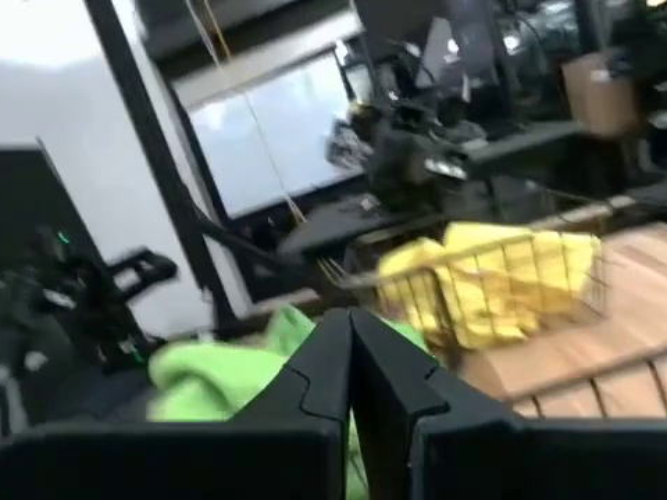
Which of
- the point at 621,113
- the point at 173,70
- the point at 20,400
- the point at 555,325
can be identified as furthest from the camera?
the point at 173,70

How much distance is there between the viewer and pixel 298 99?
3.518m

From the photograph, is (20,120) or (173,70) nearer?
(20,120)

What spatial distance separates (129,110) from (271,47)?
308.3cm

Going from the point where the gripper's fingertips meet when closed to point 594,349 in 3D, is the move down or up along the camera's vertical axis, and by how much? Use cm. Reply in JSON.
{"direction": "down", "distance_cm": 7.9}

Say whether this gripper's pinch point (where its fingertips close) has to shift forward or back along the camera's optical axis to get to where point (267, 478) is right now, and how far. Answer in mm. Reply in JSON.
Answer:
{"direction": "back", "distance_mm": 74}

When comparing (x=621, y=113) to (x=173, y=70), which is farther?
(x=173, y=70)

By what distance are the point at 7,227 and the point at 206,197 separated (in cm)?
176.5

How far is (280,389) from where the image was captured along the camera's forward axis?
6.7 cm

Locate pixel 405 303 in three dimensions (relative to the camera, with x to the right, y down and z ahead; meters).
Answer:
(0.086, 0.065, 0.557)

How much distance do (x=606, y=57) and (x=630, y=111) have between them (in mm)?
308

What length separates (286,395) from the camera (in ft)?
0.213

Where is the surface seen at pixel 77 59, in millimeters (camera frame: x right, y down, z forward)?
(-1508, -1124, 2555)

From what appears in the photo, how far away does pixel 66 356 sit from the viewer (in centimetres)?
199.2

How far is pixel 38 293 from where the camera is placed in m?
0.708

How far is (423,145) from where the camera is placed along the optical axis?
0.600m

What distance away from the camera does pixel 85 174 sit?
8.800ft

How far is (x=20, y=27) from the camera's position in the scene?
2439 mm

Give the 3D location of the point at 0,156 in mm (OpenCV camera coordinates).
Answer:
(-1643, -463, 2120)

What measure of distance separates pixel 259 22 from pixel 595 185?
2.597m

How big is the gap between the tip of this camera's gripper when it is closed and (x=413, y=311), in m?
0.459

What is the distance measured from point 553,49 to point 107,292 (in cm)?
344.5

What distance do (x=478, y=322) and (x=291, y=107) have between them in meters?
3.270

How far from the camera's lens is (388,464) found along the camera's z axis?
2.90 inches

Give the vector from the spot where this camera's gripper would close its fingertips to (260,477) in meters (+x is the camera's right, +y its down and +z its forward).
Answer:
(-0.010, -0.001, -0.074)

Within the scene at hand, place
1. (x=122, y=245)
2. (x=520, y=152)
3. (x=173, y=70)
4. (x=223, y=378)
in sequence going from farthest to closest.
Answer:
(x=173, y=70) → (x=122, y=245) → (x=520, y=152) → (x=223, y=378)

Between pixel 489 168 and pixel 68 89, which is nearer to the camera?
pixel 489 168
